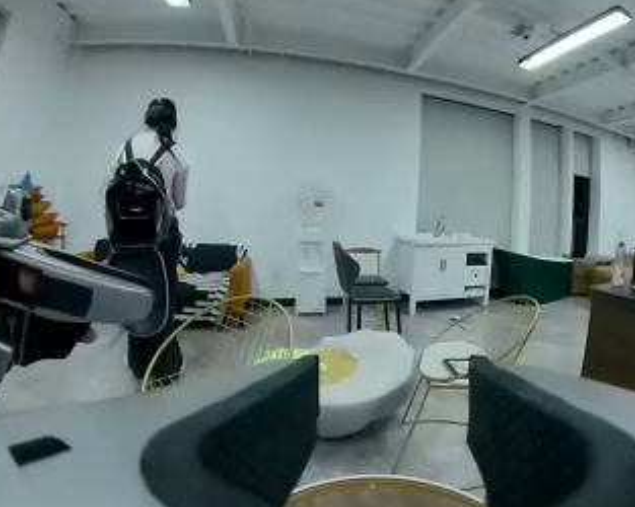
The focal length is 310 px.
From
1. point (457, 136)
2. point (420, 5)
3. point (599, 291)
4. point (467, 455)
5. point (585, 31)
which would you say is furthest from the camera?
point (457, 136)

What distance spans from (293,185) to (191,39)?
1.759 metres

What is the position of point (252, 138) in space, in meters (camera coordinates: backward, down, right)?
(-2.945, -1.108, -0.673)

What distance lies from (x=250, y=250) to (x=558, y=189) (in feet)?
13.580

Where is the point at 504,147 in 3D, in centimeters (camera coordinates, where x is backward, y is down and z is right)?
(-327.1, -136.0, 236.6)

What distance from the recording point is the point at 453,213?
332.1cm

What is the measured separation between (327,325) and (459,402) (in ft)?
4.631

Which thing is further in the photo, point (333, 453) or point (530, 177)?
point (530, 177)

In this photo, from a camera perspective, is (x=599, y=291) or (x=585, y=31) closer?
(x=599, y=291)

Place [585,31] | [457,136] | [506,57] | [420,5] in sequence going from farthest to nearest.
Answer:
[457,136] → [506,57] → [420,5] → [585,31]

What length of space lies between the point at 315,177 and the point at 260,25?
1602mm

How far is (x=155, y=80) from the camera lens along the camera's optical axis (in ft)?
9.151

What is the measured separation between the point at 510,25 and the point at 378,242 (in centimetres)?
249.3

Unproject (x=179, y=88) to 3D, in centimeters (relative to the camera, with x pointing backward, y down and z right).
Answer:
(-282.1, -159.5, -146.2)

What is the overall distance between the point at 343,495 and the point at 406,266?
2.507 metres

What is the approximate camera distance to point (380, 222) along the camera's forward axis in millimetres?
3156

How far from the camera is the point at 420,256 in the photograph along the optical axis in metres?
2.779

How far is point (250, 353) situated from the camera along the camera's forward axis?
7.080ft

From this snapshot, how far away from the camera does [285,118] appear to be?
9.633 feet

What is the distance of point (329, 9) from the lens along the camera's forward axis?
216.9cm

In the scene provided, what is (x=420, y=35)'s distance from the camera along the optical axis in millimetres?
2343

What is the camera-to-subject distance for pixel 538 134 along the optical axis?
3.236 metres
